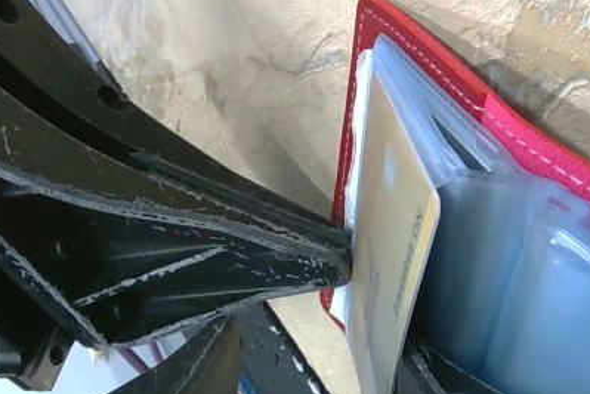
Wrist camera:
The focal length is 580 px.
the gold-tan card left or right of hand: right
